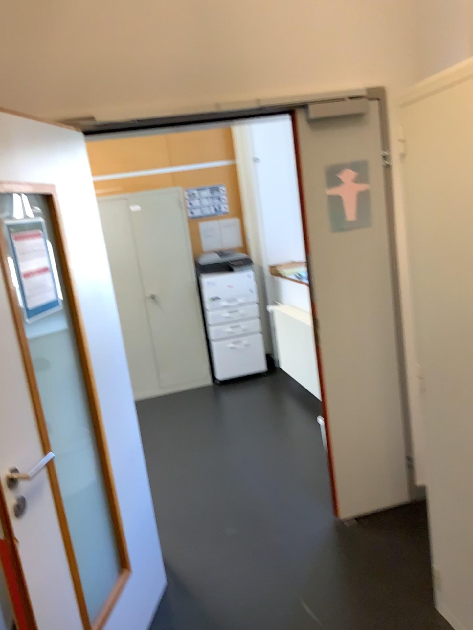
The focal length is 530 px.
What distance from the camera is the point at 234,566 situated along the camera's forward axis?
7.79ft

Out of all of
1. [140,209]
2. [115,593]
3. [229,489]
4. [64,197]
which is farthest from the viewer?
[140,209]

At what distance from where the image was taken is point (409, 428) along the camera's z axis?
9.00ft

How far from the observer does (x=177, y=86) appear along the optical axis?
217cm

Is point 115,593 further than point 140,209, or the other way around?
point 140,209

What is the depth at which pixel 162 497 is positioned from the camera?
3068 mm

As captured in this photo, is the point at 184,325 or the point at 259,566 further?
the point at 184,325

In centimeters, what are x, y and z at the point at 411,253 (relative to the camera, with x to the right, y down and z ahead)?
(57, -18, 172)

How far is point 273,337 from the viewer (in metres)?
4.66

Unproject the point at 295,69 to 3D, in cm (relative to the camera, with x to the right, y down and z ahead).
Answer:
(26, -104, 229)

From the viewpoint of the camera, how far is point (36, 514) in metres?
1.51

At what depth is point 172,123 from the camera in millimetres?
2166

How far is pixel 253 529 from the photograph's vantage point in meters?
2.63

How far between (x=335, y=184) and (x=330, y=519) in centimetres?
165

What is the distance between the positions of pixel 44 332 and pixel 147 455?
212cm

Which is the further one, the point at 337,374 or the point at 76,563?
the point at 337,374

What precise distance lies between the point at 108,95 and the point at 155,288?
2.86 m

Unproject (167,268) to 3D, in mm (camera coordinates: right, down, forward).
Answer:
(-629, -369, 4871)

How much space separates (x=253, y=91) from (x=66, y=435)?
158cm

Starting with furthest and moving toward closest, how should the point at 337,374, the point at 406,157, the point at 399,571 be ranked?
the point at 337,374
the point at 399,571
the point at 406,157

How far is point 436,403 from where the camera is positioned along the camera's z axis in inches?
67.3

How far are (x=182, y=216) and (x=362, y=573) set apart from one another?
345 cm

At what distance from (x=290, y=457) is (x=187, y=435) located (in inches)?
34.3
